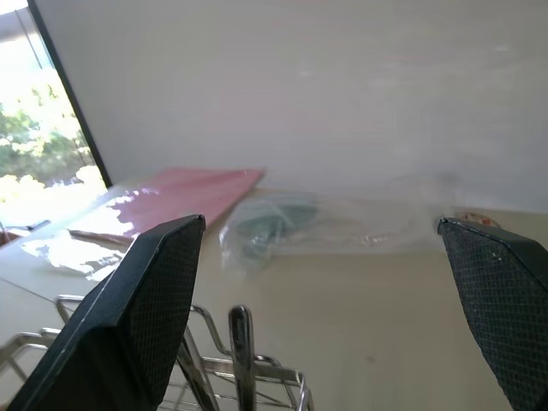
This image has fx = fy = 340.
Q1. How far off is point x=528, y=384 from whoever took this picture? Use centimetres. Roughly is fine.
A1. 7 centimetres

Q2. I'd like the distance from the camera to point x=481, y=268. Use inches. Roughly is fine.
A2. 3 inches

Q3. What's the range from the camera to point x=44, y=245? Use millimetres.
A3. 667 millimetres

